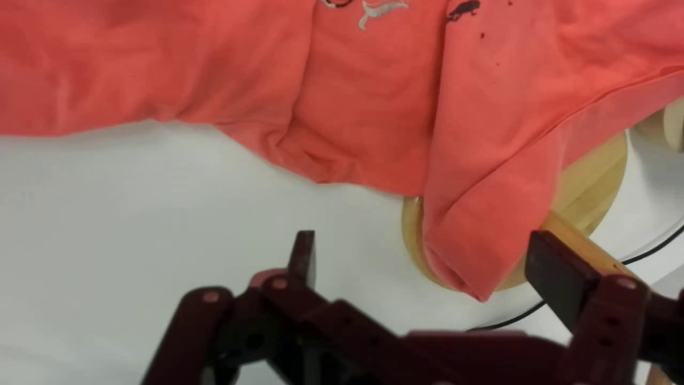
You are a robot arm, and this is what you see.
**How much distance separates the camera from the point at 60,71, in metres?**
Roughly 0.162 m from the viewpoint.

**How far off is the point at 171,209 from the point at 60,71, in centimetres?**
Close to 8.6 cm.

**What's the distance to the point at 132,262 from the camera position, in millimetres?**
About 232 mm from the camera.

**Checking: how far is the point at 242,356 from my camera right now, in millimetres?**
Close to 113 mm.

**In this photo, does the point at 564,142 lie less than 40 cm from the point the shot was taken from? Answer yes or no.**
yes

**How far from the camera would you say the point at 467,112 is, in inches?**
It's 8.1 in away.

